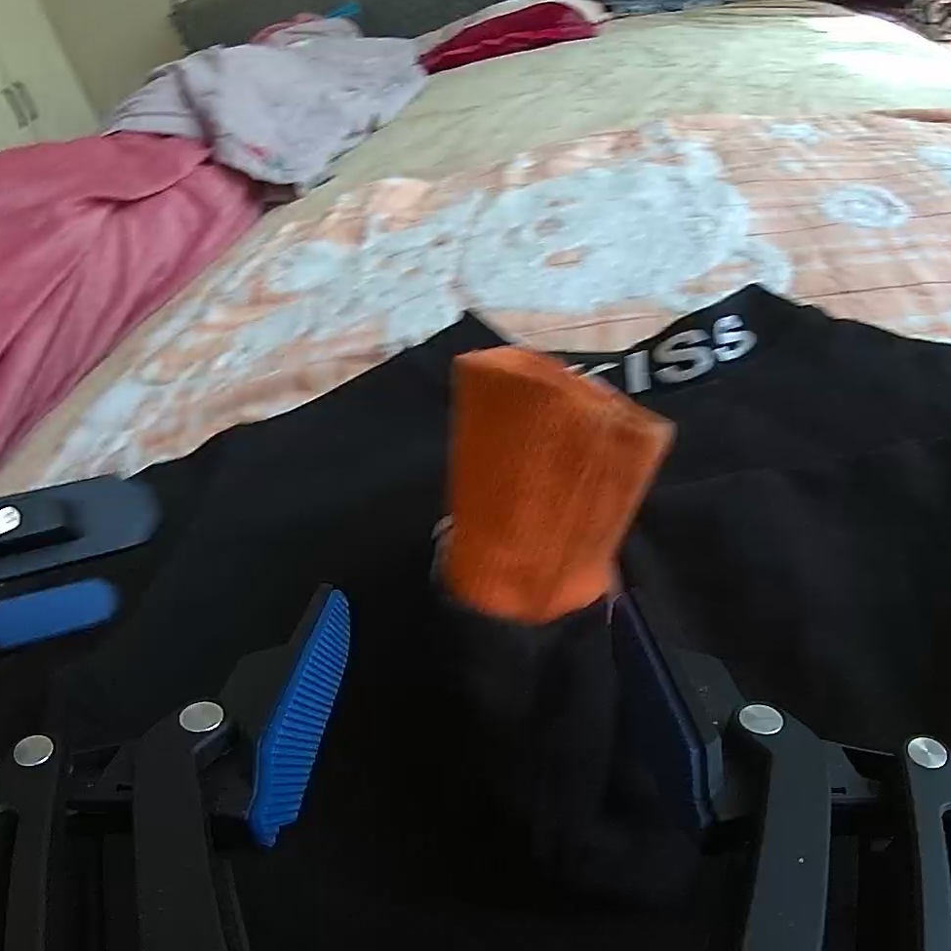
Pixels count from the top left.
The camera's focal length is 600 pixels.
<question>After rotating the image 180 degrees, is the collar on the left or right of the cuff?
(a) left (b) right</question>
<answer>(a)</answer>
<question>With +z pointing forward from the camera, does the cuff have the greater z coordinate compared with the collar?
(a) yes (b) no</question>
<answer>(b)</answer>
<question>Suppose the robot wants the collar to leave its view as fast as possible. Should it rotate the camera left or right?
(a) left (b) right</question>
<answer>(a)</answer>
<question>With 12 o'clock as straight ahead, which is closer to the direction of the pale lilac garment at pixel (291,96) for a viewer at the camera looking where it looks: 9 o'clock or 3 o'clock?
(a) 3 o'clock (b) 9 o'clock</question>
<answer>(b)</answer>
